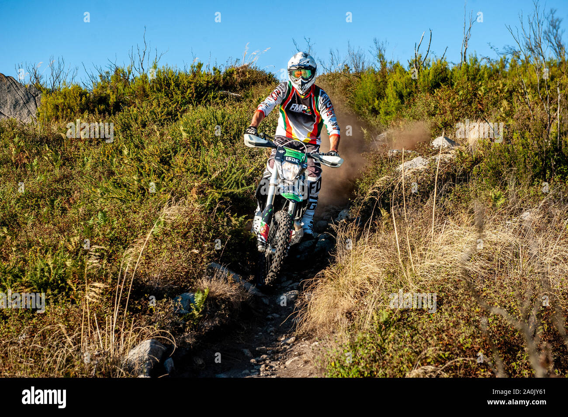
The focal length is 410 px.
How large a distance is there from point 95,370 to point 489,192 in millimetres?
5905

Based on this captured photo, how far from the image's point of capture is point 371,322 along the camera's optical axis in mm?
3705

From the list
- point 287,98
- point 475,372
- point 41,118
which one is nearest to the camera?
point 475,372

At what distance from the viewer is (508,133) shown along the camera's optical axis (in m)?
8.23

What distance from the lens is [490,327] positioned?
11.6ft

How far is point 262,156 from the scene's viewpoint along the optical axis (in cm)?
796

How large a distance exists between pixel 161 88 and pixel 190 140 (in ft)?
14.5

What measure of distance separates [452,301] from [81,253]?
12.8 feet

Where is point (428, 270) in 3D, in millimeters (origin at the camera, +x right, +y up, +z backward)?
(1564, -665, -4395)

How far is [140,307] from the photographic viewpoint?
3.75 m

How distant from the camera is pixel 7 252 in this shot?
15.5 feet

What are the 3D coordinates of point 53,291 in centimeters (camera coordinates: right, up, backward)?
(-218, -79, -384)

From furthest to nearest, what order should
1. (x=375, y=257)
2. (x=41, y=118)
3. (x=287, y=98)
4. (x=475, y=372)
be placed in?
(x=41, y=118) → (x=287, y=98) → (x=375, y=257) → (x=475, y=372)

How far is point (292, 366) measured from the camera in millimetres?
3717

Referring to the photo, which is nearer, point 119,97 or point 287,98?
point 287,98

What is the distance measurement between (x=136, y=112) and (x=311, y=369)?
28.8 feet

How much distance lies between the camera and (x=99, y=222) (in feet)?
17.6

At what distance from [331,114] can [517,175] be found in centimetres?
370

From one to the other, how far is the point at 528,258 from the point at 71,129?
398 inches

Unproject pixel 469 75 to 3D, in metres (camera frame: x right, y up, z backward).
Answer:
(5.03, 3.59, -11.00)

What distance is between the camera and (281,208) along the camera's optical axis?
17.0 ft

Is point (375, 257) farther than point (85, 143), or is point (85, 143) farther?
point (85, 143)

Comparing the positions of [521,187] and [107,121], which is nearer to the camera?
[521,187]
